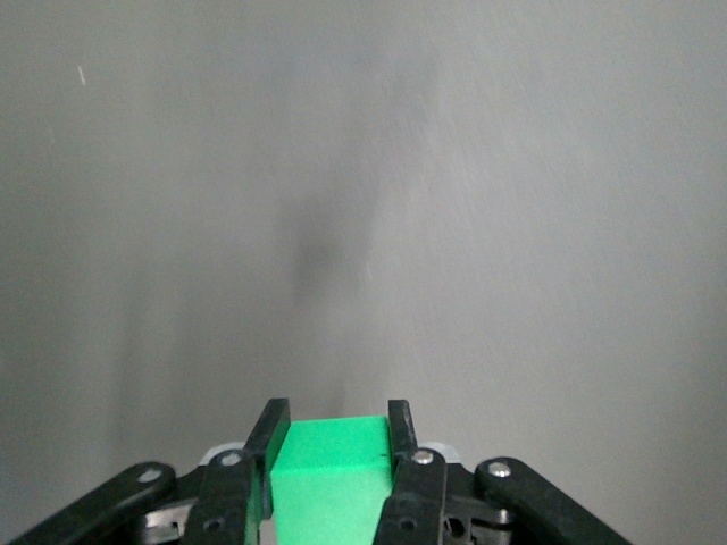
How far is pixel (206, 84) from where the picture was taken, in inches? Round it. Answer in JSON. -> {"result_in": 9}
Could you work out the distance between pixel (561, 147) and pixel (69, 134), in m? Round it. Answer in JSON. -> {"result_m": 0.26}
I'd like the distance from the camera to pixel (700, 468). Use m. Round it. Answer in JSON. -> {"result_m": 0.26}
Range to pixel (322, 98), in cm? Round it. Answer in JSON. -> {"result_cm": 23}
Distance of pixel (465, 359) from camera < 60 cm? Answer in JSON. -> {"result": true}
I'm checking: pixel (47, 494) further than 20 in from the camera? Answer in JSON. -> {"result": false}
